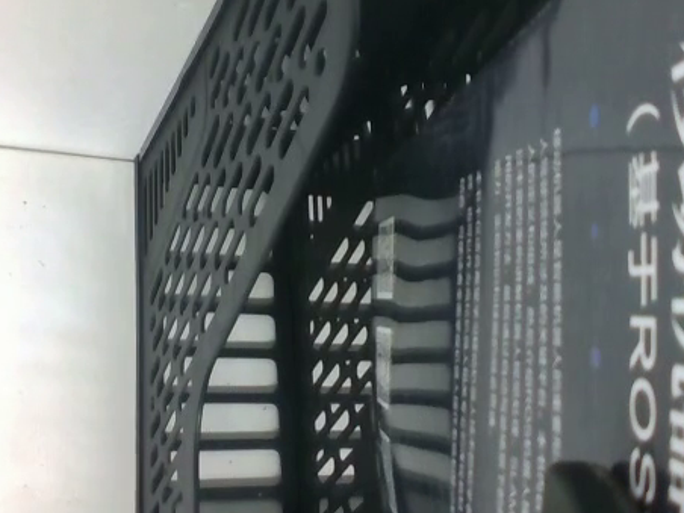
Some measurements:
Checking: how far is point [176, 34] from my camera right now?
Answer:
Point [176, 34] sits about 397 mm away.
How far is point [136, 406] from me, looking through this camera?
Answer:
Roughly 457 mm.
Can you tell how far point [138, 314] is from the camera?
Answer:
Roughly 472 mm from the viewpoint.
